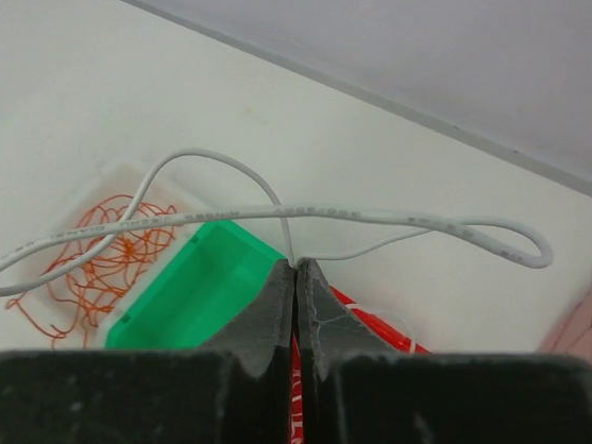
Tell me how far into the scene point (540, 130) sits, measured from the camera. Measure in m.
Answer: Point (540, 130) sits about 0.54 m away.
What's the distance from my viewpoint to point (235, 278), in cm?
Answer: I'd estimate 48 cm.
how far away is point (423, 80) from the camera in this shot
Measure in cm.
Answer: 56 cm.
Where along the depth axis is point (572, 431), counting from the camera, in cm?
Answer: Depth: 3 cm.
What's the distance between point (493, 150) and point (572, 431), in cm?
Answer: Estimated: 60 cm.
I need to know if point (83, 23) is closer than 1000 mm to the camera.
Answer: Yes
